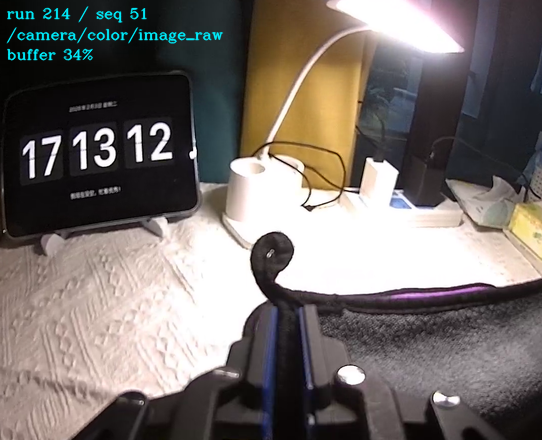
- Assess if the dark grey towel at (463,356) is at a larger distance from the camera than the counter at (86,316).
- nope
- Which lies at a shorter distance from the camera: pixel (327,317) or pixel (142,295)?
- pixel (327,317)
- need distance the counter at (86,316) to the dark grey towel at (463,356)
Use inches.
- 10.9 inches
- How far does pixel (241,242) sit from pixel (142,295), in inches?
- 5.0 inches
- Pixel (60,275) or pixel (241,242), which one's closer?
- pixel (60,275)
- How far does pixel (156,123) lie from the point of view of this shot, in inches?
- 13.5 inches
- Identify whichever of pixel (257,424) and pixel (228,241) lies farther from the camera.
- pixel (228,241)
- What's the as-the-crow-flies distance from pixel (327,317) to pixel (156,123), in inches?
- 12.3 inches
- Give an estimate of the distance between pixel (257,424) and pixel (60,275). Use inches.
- 11.3 inches
